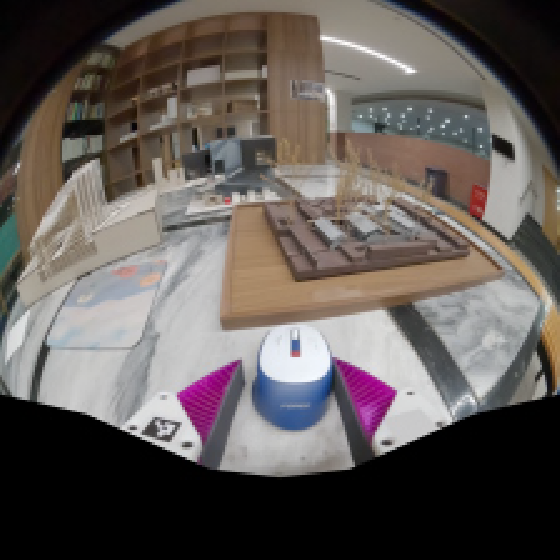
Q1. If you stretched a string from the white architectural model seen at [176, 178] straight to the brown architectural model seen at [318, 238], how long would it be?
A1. 1330 millimetres

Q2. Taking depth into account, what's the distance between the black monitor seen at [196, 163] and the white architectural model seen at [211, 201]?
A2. 149 millimetres

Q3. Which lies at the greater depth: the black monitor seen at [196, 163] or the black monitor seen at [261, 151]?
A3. The black monitor seen at [196, 163]

